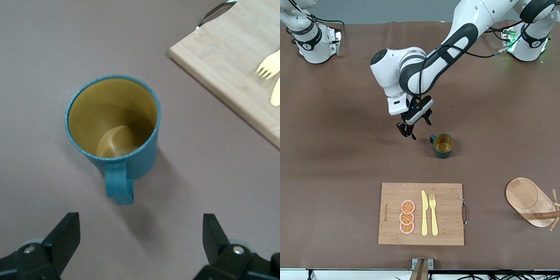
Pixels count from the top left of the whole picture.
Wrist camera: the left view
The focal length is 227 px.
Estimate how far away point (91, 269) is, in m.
0.232
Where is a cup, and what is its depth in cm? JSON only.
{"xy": [113, 123], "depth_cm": 28.1}
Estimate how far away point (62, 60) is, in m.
0.340
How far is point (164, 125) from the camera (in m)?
0.298
